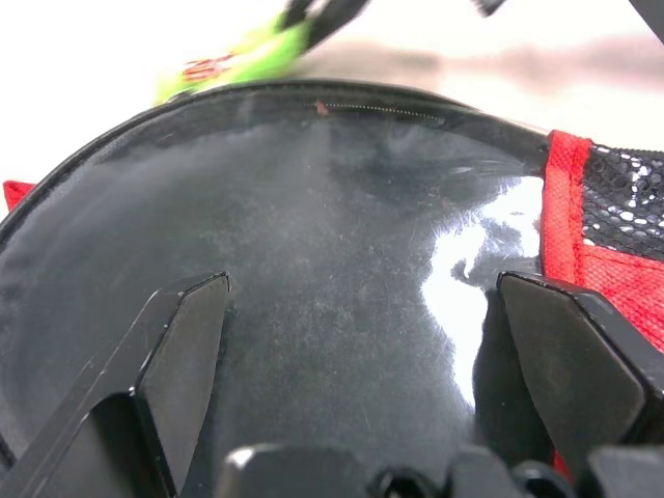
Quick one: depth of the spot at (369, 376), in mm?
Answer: Somewhere near 95 mm.
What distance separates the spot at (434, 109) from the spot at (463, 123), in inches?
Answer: They're about 0.5 in apart.
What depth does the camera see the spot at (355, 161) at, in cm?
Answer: It's roughly 13.7 cm from the lens.
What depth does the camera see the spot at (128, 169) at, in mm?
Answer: Estimated at 144 mm.
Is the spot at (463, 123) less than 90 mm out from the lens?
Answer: No
